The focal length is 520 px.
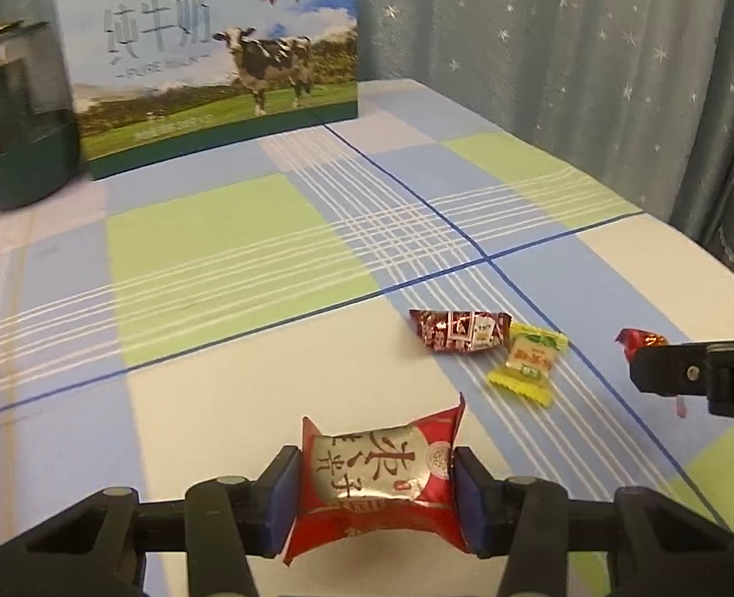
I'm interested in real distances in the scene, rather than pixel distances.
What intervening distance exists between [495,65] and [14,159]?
27.60 inches

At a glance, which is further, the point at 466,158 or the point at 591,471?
the point at 466,158

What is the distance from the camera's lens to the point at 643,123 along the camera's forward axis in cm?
94.8

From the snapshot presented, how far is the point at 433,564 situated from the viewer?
17.4cm

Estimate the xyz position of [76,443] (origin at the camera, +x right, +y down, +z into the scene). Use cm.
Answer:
(-13.8, 6.6, 21.2)

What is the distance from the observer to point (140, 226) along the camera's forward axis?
36.0 centimetres

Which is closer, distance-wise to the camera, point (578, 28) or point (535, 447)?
point (535, 447)

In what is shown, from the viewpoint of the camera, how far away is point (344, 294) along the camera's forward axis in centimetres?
29.6

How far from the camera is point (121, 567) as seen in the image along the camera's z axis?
0.068 meters

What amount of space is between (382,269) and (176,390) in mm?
140

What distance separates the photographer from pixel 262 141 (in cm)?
47.9

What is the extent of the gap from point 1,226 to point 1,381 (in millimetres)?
214

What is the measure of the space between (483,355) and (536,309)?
0.052m

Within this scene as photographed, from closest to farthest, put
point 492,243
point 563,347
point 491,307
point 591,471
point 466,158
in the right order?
point 591,471
point 563,347
point 491,307
point 492,243
point 466,158

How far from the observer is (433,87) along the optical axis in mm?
764

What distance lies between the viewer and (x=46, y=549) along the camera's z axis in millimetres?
69

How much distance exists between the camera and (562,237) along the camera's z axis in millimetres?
344

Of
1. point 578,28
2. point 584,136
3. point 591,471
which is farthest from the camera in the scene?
point 584,136

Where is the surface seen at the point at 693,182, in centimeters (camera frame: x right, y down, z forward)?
(84.1, -31.3, 113.1)

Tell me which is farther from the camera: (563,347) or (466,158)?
(466,158)

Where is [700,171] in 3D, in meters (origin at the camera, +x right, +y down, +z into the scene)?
(0.847, -0.340, 1.102)

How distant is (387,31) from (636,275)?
0.524 m

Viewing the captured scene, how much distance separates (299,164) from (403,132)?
0.393 feet
